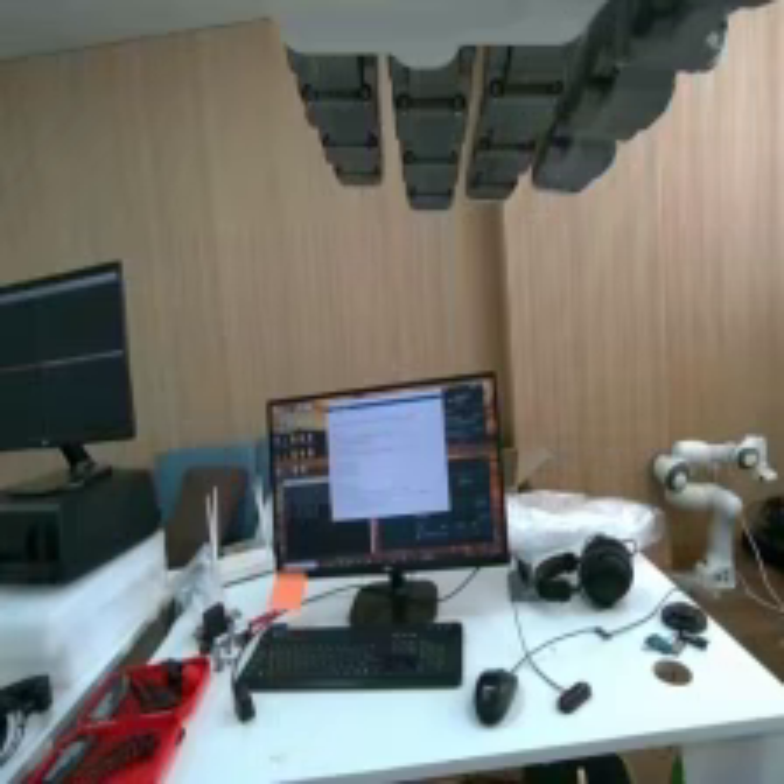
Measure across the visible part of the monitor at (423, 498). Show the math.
Real size ≈ 52.8 cm
Edges: (276, 508), (503, 493)
Apparent size = √((503 − 276)² + (508 − 493)²) = 227 px
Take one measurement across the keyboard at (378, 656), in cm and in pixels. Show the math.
Real size ≈ 43.1 cm
Edges: (249, 659), (459, 655)
Apparent size = √((459 − 249)² + (659 − 655)²) = 210 px
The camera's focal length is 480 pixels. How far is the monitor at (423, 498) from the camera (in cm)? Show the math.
Depth = focal length × real size / apparent size = 480 × 52.8 / 227 = 111.6 cm
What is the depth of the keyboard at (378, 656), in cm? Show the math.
Depth = focal length × real size / apparent size = 480 × 43.1 / 210 = 98.5 cm
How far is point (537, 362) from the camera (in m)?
2.570
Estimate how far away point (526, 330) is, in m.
2.562
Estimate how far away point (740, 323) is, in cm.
264.2
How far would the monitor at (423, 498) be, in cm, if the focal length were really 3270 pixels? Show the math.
Depth = focal length × real size / apparent size = 3270 × 52.8 / 227 = 760.6 cm
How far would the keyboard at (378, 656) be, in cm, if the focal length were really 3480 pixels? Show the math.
Depth = focal length × real size / apparent size = 3480 × 43.1 / 210 = 714.2 cm
